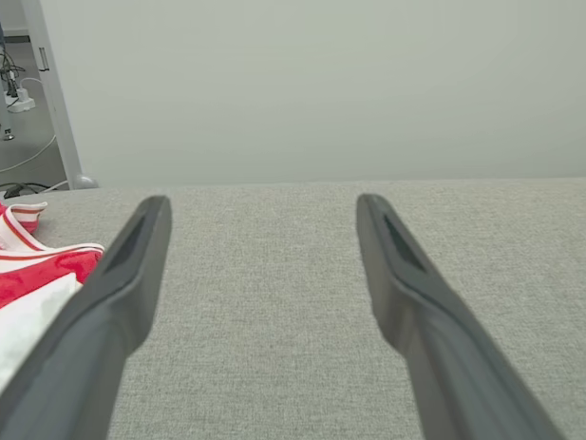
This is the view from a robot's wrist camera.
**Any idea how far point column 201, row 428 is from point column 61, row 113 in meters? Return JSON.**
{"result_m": 0.596}

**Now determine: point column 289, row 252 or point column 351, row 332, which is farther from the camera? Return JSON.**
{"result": "point column 289, row 252"}

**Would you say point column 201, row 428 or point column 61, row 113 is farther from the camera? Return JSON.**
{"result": "point column 61, row 113"}

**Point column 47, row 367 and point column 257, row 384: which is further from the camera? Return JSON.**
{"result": "point column 257, row 384"}

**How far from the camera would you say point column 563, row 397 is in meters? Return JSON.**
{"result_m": 0.268}

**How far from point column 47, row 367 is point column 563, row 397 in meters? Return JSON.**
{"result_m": 0.281}

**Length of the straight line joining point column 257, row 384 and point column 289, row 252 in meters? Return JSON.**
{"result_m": 0.121}

